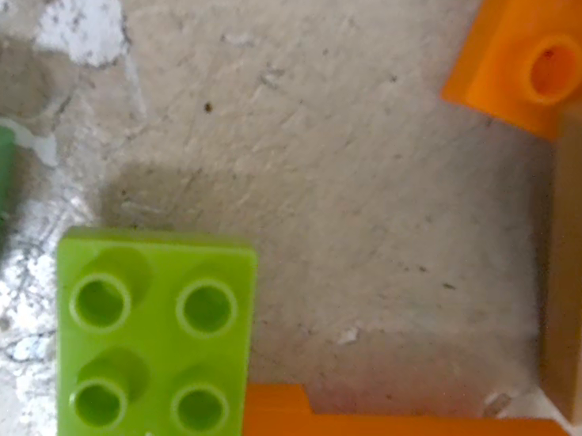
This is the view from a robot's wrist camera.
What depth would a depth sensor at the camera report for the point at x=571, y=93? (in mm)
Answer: Around 97 millimetres
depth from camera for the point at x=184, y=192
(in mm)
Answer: Around 98 millimetres
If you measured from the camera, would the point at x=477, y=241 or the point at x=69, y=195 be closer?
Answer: The point at x=69, y=195
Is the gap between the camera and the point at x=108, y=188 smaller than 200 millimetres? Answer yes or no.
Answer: Yes
